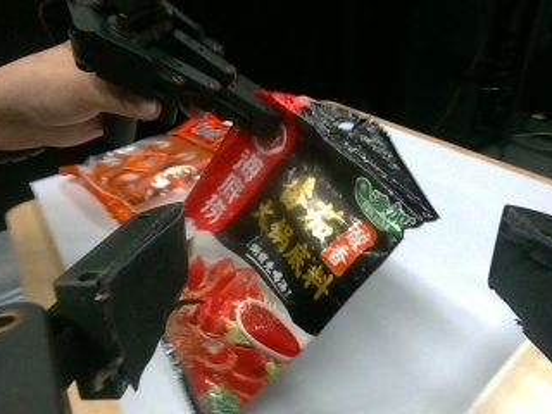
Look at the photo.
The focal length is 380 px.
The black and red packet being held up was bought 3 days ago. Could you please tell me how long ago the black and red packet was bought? The black and red packet was bought 3 days ago.
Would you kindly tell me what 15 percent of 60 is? 15 percent of 60 is 9.
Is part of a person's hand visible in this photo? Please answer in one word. Yes
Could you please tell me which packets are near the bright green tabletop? The tabletop is white, not green.
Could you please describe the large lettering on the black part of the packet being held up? It is made up of shiny gold Chinese characters.
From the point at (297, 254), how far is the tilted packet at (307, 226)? It comes to 0.7 inches.
